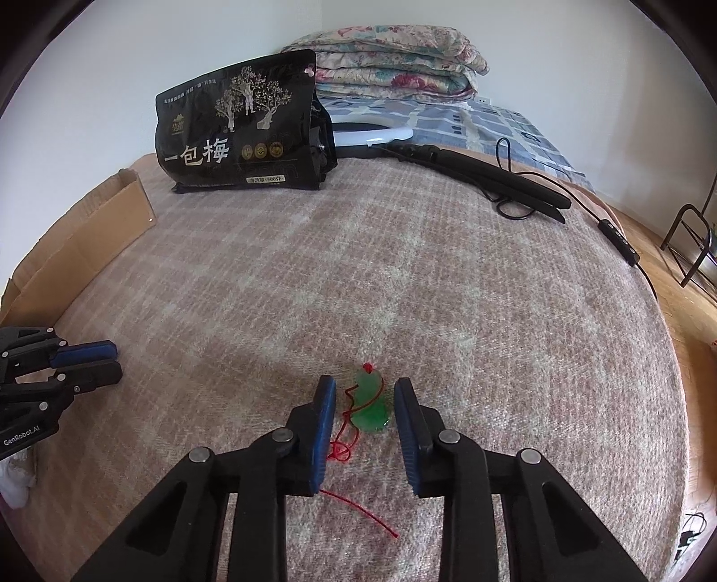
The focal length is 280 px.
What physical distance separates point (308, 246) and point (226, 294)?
2.78 inches

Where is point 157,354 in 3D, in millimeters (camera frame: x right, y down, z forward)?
(-132, 28, 142)

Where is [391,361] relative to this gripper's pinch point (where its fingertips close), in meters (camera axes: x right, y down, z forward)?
(0.015, -0.011, 0.011)

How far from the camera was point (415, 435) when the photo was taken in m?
0.077

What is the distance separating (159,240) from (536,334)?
0.338 m

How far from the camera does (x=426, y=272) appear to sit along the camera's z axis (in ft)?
0.592

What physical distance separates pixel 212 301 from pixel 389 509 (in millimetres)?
162

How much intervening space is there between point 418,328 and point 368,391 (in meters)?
0.046

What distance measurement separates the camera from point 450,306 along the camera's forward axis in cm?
16.2

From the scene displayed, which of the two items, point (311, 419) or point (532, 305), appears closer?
point (311, 419)

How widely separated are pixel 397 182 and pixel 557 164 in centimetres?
45.8

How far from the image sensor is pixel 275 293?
0.171 m

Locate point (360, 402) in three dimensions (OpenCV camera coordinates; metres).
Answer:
(0.000, 0.043, 0.126)

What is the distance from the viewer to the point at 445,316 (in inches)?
6.16

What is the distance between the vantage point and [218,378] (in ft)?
0.438

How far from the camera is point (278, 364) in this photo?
0.140m

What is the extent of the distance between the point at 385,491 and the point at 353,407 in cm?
4.3

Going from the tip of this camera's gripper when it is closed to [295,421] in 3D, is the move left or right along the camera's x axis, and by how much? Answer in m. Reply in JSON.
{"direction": "left", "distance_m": 0.022}

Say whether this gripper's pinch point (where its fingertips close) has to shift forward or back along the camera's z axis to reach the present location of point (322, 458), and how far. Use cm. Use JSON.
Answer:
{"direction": "back", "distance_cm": 5.4}

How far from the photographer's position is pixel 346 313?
16.0 cm

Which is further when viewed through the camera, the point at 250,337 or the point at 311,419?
the point at 250,337

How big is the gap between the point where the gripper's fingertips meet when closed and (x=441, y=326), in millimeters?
57

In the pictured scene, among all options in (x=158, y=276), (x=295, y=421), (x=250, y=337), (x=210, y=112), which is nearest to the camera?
(x=295, y=421)

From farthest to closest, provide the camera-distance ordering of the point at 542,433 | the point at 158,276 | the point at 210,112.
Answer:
1. the point at 210,112
2. the point at 158,276
3. the point at 542,433

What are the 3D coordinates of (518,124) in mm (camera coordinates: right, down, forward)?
(565, -673, 699)

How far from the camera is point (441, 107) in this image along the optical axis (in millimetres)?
693

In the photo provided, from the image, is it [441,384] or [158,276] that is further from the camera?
[158,276]
